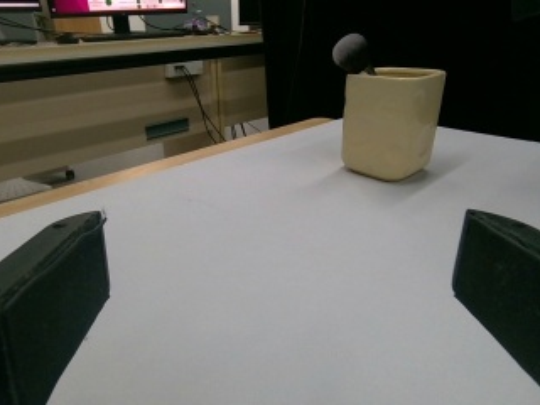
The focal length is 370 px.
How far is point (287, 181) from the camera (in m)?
0.413
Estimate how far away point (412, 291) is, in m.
0.239
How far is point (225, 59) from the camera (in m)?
1.623
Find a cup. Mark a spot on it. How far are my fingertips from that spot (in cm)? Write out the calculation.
Where the fingertips would meet: pixel (271, 226), depth ≈ 11.4 cm
Cup: pixel (392, 105), depth ≈ 36.1 cm
Ahead = object depth - fingertip depth = 36.1 - 11.4 = 24.7 cm
Right of the fingertips ≈ 14.1 cm
Down from the fingertips ≈ -10.3 cm
Straight-line distance = √(ahead² + right² + down²) = √(24.7² + 14.1² + (-10.3)²) = 30.2 cm
